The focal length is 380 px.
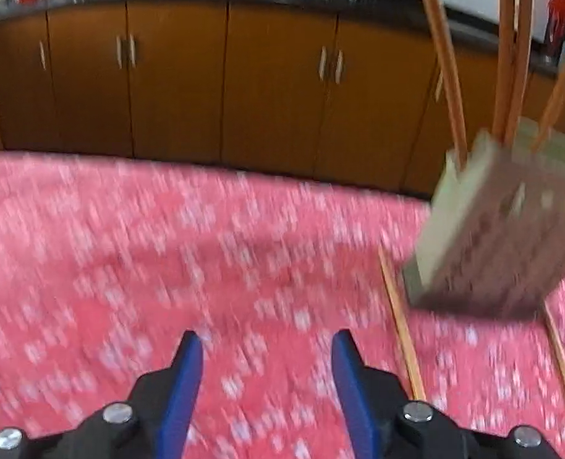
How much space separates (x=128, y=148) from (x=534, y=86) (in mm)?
1700

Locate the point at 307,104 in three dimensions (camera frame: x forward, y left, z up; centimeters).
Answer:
(135.6, -9.5, 46.5)

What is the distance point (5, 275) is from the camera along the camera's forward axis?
237 millimetres

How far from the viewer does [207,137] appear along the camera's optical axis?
1463mm

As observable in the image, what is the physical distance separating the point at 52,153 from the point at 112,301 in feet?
5.440

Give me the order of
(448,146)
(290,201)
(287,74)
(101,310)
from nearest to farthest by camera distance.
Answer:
(101,310), (290,201), (287,74), (448,146)

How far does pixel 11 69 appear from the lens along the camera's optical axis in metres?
1.259

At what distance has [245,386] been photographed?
0.205 metres

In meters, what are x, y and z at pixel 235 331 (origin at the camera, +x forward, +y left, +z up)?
(0.235, 0.030, -0.065)

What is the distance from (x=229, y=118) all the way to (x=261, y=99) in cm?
14.9

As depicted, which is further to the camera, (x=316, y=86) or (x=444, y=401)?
(x=316, y=86)

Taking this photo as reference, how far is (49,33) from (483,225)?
5.380 ft

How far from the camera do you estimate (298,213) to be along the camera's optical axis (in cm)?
34.4

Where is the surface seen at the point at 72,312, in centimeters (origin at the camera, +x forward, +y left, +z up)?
(22.5, 14.2, -5.5)

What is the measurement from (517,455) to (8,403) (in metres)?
0.241

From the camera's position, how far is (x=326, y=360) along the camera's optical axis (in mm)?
227

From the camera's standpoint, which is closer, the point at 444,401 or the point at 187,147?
the point at 444,401

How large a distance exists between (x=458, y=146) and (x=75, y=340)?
0.862ft

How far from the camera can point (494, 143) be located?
0.182 metres

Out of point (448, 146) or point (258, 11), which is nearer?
point (258, 11)

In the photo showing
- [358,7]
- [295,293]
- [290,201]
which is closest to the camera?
[295,293]

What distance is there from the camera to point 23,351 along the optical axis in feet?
0.629

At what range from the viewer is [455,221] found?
0.225 m
